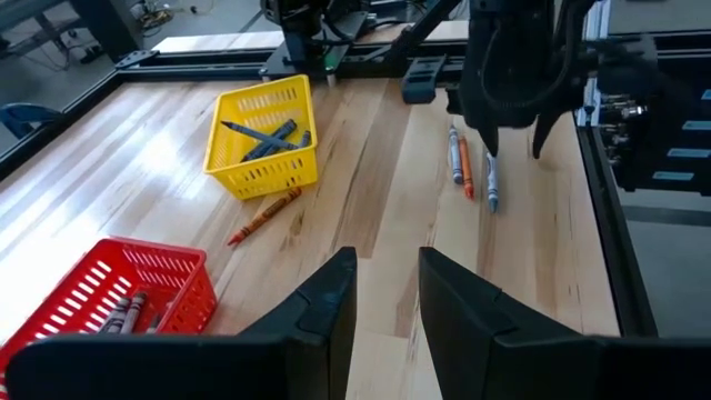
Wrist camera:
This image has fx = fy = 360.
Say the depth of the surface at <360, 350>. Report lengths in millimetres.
The depth is 263 mm.
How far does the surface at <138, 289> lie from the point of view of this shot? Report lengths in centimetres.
32.6 cm or so.
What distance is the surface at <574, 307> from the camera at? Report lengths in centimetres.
Close to 25.9 cm.
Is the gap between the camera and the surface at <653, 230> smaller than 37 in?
No
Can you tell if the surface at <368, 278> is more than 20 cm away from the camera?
Yes
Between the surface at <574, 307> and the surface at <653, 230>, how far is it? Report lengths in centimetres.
Close to 129.0 cm.
